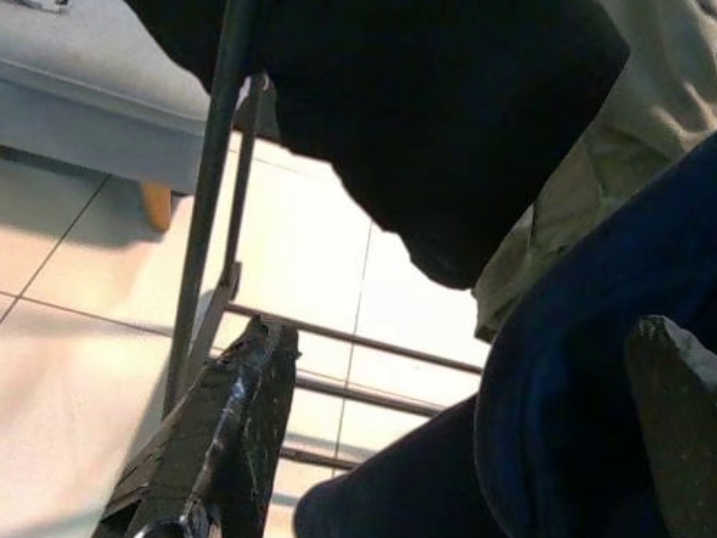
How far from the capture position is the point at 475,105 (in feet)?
1.033

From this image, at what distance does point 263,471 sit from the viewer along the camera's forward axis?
8.4 cm

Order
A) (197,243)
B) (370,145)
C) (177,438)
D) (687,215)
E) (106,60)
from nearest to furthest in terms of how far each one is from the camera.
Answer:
1. (177,438)
2. (687,215)
3. (370,145)
4. (197,243)
5. (106,60)

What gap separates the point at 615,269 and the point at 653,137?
192 millimetres

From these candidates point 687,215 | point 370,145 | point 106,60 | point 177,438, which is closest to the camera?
point 177,438

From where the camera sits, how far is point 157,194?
90.3 cm

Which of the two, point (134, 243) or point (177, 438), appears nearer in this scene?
point (177, 438)

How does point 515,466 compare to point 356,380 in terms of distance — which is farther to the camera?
point 356,380

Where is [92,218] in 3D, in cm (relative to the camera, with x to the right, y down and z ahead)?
(-41.7, -7.9, 93.4)

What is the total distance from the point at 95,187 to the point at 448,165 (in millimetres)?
795

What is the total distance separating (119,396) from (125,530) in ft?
2.684

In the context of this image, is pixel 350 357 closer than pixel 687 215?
No

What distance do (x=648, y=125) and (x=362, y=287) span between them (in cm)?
71.7

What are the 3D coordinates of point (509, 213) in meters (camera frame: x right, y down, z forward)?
(0.089, -0.033, 0.339)

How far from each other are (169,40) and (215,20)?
0.059 m

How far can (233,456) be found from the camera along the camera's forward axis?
0.073 metres

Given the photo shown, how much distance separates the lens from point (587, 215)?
0.991 feet

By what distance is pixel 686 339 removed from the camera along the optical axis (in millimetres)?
90

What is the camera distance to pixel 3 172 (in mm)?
948

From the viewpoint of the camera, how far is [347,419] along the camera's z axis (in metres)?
0.847

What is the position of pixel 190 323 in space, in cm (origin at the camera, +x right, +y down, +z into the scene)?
(-18.0, 5.9, 63.1)

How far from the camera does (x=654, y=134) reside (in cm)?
28.4

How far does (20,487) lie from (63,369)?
0.546 feet
